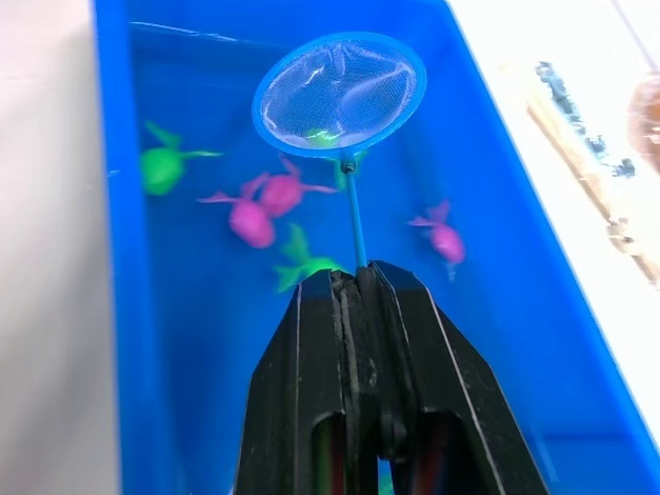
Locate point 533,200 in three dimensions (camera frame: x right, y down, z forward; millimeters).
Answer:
(98, -23, 197)

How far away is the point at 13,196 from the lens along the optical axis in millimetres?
172

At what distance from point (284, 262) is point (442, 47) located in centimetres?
15.4

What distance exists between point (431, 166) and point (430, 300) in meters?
0.185

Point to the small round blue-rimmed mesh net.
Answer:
(339, 91)

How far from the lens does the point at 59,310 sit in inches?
6.38

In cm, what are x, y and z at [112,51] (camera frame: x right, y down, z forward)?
(-7.6, -6.9, 14.2)

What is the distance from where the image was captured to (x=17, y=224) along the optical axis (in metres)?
0.168

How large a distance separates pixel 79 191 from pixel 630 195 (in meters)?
0.399

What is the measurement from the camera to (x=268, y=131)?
17.3cm

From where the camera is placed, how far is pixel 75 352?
15.8cm

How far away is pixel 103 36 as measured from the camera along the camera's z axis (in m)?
0.143

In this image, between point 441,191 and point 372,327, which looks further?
point 441,191

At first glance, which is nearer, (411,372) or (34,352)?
(411,372)

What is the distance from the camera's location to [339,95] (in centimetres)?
17.9

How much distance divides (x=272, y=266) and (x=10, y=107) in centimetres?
14.1

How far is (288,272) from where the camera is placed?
192 millimetres

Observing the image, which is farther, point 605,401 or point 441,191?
point 441,191
